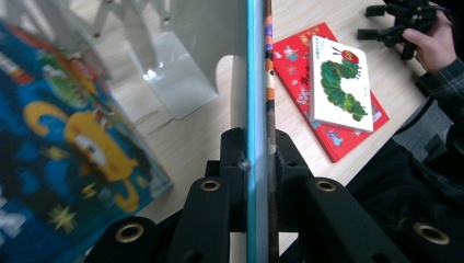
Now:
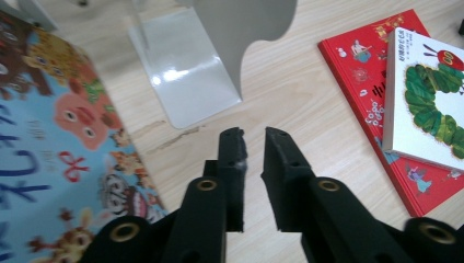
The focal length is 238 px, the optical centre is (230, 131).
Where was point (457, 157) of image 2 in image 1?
[357, 120]
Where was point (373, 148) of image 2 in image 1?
[304, 119]
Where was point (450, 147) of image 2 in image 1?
[351, 114]
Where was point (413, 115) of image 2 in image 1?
[327, 95]
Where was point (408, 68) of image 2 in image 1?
[323, 63]
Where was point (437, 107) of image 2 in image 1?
[342, 89]
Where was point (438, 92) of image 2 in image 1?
[342, 78]
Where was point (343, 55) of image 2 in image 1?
[279, 57]
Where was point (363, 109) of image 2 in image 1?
[295, 93]
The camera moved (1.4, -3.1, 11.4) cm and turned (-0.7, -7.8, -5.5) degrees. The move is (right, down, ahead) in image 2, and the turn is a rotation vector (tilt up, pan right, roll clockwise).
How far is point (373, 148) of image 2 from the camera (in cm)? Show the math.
In image 1: (304, 119)
Lens distortion: small
Corrected for the turn = (304, 119) rotated by (0.7, 7.8, 5.5) degrees = (342, 125)
Disparity in x = 342 − 373 = -31 px
Pixels from centre = 342 − 230 = 112 px
Depth = (focal length × move right − pixels from centre × move ahead) / disparity = (238 × 1.4 − 112 × 11.4) / (-31) = (333.2 − 1276.8) / (-31) = -943.6 / (-31) = 30.4 cm
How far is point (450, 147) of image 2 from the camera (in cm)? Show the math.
In image 1: (351, 114)
Lens distortion: small
Corrected for the turn = (351, 114) rotated by (0.7, 7.8, 5.5) degrees = (397, 124)
Disparity in x = 397 − 450 = -53 px
Pixels from centre = 397 − 230 = 167 px
Depth = (focal length × move right − pixels from centre × move ahead) / disparity = (238 × 1.4 − 167 × 11.4) / (-53) = (333.2 − 1903.8) / (-53) = -1570.6 / (-53) = 29.6 cm
